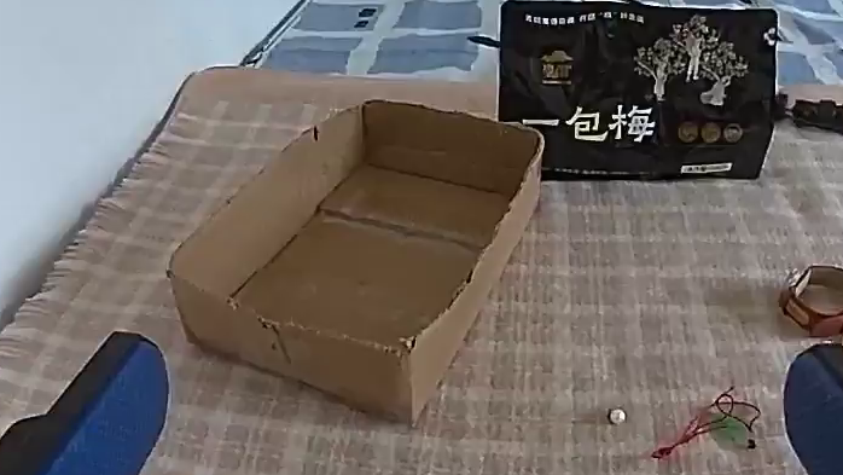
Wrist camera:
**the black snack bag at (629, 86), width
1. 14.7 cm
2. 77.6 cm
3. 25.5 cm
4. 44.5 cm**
1

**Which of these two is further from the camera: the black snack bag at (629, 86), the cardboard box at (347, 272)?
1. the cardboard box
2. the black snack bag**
2

